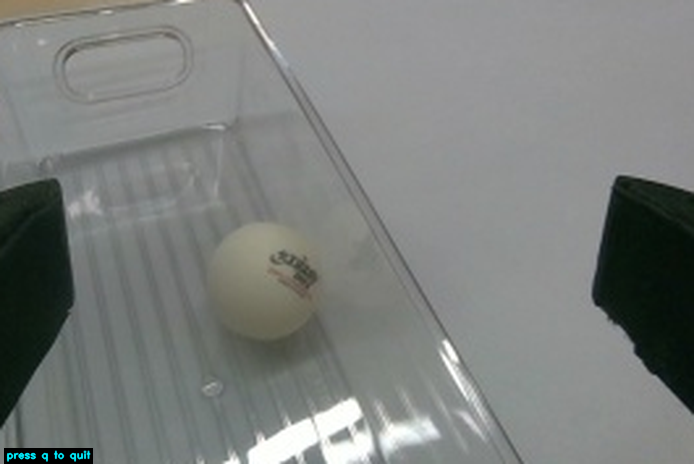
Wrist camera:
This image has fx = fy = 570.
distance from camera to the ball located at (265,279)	0.184 meters
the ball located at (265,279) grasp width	0.037 meters
